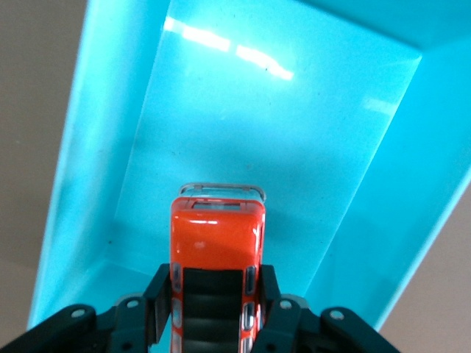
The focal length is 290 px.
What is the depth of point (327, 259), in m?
0.286
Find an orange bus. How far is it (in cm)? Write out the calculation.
Position in the image: (218, 218)
Opposite edges: (171, 268), (259, 268)
Apparent size = 259 - 171 = 88 px
True size: about 4.2 cm
Depth = focal length * true size / apparent size = 290 * 4.2 / 88 = 13.8 cm
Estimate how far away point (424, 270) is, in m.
0.306
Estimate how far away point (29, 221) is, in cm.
28.8
